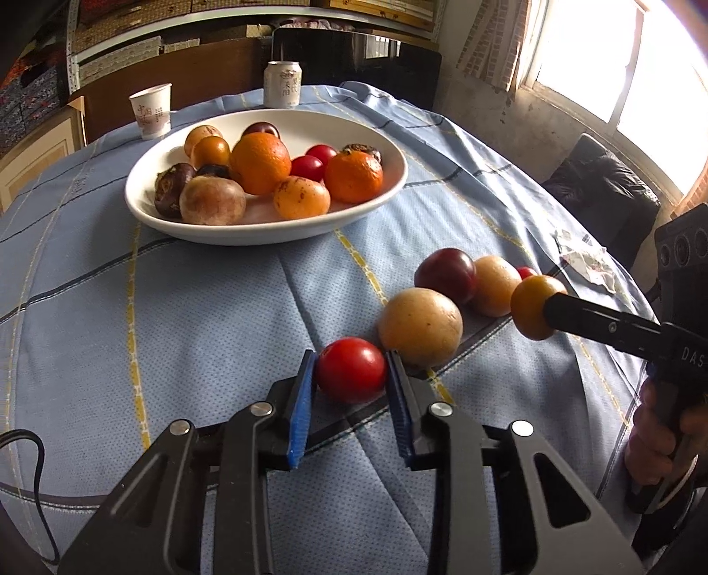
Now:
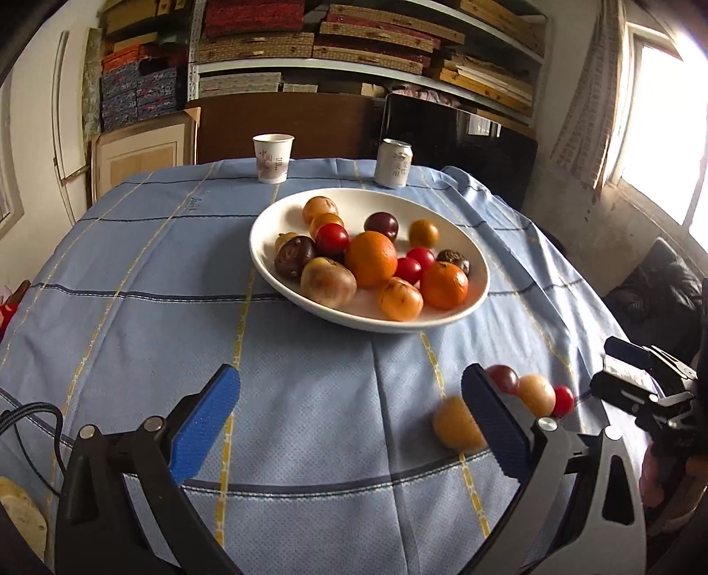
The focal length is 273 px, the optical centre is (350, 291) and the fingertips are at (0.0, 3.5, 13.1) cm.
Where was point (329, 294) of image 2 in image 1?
[211, 210]
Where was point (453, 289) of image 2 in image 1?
[364, 175]
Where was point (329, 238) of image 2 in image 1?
[204, 154]
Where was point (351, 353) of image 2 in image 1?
[256, 277]
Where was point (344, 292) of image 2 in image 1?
[230, 203]
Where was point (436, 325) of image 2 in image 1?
[353, 217]
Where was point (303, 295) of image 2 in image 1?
[183, 222]
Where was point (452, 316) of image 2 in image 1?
[369, 202]
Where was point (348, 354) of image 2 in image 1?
[253, 279]
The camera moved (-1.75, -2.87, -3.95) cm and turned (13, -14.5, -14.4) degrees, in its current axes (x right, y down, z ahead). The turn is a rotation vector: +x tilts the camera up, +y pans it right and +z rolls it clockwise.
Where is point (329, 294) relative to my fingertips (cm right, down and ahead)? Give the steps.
Match in image 1: (211, 210)
Lens distortion: too large to triangulate
Estimated depth ≈ 20.5 cm
Right of the camera = (x − centre x) × depth / focal length = (329 − 350) × 20.5 / 273 = -1.6 cm
Down from the camera = (y − centre y) × depth / focal length = (294 − 291) × 20.5 / 273 = 0.2 cm
From the fingertips = (right, down, depth) − fingertips = (-1.6, 0.2, 20.5) − (0.0, 3.5, 13.1) = (-1.6, -3.3, 7.4) cm
Is that point where the fingertips would close? no
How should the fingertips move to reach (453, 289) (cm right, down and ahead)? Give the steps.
Match in image 1: (364, 175)
Lens distortion: too large to triangulate
Estimated depth ≈ 22.8 cm
Right of the camera ≈ 9.1 cm
Down from the camera ≈ -0.2 cm
From the fingertips = (right, down, depth) − fingertips = (9.1, -0.2, 22.8) − (0.0, 3.5, 13.1) = (9.1, -3.7, 9.7) cm
Is that point where the fingertips would close? no
